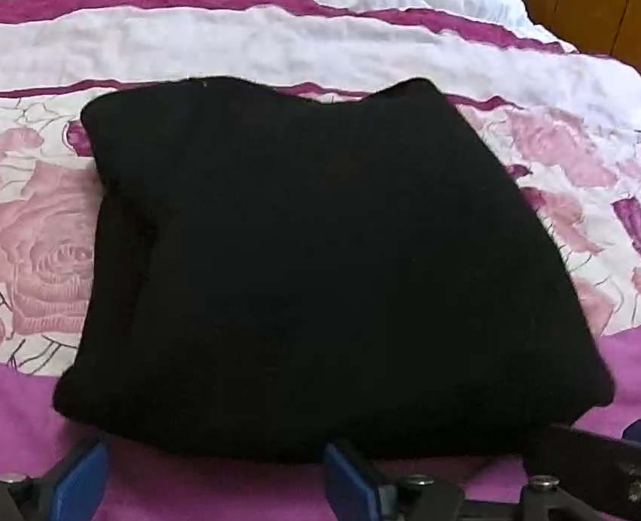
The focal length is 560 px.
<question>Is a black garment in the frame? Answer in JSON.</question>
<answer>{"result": true}</answer>
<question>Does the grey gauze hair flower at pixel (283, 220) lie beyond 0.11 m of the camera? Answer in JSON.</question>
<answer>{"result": null}</answer>
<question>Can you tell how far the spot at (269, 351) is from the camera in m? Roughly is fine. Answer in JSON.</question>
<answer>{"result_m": 0.17}</answer>
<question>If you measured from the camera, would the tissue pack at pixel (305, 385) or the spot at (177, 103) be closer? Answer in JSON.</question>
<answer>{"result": null}</answer>
